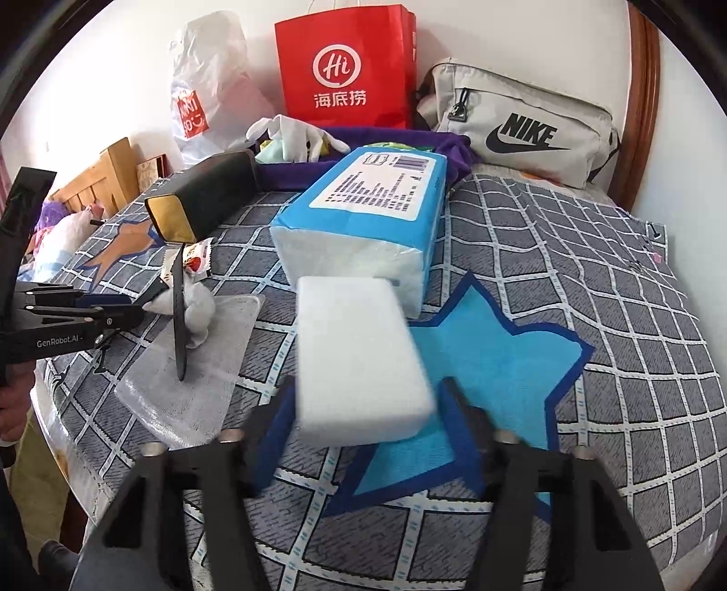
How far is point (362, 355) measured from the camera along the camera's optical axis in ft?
0.365

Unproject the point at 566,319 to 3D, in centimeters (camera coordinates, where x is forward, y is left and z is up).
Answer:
(14.7, -12.5, -0.6)

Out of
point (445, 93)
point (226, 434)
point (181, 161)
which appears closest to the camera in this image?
point (226, 434)

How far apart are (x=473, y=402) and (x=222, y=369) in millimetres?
138

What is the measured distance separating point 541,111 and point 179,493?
54.3 cm

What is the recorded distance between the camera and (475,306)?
172 millimetres

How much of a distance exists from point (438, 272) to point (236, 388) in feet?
0.498

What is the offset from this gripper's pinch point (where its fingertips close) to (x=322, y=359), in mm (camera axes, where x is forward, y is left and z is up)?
(-21, 20, 17)

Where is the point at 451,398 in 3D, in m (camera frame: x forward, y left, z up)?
(0.099, -0.031, -0.034)

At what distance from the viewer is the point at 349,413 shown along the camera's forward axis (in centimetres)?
9.4

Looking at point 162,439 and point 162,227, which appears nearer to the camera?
point 162,439

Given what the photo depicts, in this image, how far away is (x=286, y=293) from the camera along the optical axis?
18.7cm

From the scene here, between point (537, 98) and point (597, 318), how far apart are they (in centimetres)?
37.6

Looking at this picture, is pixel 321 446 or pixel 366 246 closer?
pixel 321 446

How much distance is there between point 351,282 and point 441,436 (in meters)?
0.087

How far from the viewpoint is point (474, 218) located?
24.8cm

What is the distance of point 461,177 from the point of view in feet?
0.902

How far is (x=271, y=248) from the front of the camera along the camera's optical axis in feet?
0.742

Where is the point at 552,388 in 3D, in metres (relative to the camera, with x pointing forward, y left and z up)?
(0.122, -0.098, -0.042)

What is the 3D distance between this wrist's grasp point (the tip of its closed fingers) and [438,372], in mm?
37

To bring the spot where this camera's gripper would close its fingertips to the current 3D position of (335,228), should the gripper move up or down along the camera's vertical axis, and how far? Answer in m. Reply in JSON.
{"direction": "up", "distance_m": 0.079}

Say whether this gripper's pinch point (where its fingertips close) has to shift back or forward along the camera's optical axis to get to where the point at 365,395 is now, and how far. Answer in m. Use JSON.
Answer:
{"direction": "back", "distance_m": 0.031}

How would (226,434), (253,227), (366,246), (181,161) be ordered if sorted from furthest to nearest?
(181,161) → (253,227) → (366,246) → (226,434)

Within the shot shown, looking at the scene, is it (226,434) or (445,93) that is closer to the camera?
(226,434)

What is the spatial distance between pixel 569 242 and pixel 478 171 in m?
0.189

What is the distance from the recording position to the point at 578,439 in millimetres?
103

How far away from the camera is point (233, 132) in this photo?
1.303ft
